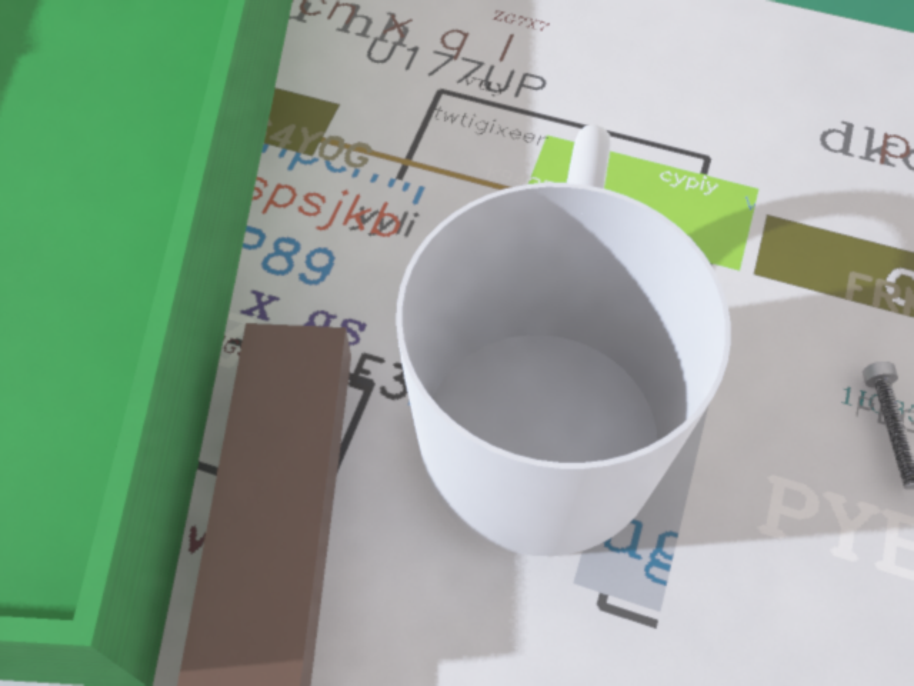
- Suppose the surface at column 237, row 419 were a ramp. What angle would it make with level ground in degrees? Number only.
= 0
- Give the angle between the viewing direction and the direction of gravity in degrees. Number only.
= 30
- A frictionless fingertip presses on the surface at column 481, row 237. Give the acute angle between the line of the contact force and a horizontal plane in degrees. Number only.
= 3
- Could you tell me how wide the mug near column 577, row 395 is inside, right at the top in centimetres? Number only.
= 8
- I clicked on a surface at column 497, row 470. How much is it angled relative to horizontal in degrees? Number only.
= 88
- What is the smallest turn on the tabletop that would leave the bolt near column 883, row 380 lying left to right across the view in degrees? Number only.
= 88
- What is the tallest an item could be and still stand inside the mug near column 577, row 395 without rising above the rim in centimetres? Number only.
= 7
